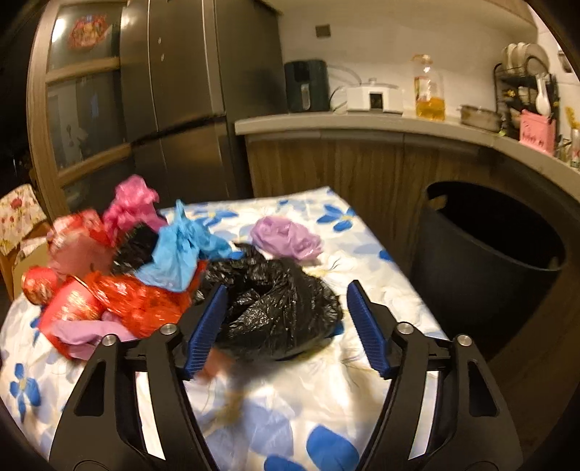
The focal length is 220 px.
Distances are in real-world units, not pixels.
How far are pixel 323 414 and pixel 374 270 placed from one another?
174 mm

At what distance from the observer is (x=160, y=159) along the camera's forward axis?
91.0 centimetres

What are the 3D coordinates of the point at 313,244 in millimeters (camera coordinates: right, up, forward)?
(32, -16, 268)

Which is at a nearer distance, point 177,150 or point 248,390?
point 248,390

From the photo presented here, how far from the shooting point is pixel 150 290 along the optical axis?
147mm

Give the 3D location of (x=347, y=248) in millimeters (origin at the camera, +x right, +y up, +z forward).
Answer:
(81, -24, 288)

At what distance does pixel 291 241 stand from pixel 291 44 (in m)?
1.363

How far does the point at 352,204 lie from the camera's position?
0.813 m

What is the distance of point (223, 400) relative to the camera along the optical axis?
120 millimetres

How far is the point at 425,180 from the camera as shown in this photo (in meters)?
0.650

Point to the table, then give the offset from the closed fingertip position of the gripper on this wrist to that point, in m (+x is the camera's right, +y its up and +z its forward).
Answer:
(326, 417), offset (0.025, -0.086, -0.024)

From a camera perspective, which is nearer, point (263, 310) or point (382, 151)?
point (263, 310)

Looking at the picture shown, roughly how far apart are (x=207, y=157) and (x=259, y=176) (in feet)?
0.767

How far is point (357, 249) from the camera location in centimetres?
28.6

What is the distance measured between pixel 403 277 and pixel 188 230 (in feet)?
0.840

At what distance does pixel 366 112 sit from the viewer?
81.0cm

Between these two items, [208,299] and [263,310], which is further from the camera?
[263,310]

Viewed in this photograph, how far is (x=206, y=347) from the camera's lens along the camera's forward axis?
0.080 meters
